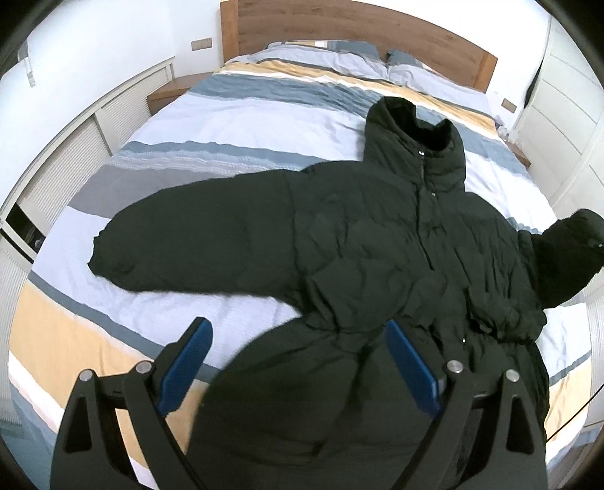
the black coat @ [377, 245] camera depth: 321 mm
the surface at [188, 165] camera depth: 440 mm
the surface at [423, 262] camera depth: 304 mm
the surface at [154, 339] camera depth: 257 mm
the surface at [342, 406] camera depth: 195 mm
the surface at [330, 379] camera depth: 216 mm
